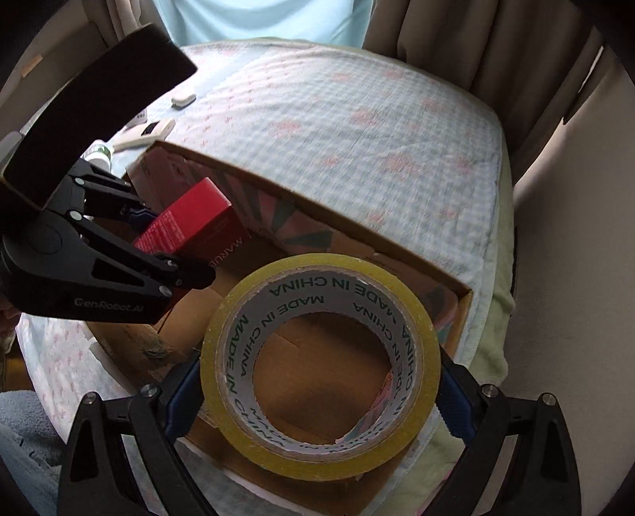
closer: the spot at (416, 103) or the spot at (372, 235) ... the spot at (372, 235)
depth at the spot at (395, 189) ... 273 mm
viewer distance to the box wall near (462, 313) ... 128 mm
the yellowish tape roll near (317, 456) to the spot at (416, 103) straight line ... 490 mm
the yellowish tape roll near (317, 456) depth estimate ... 65 mm
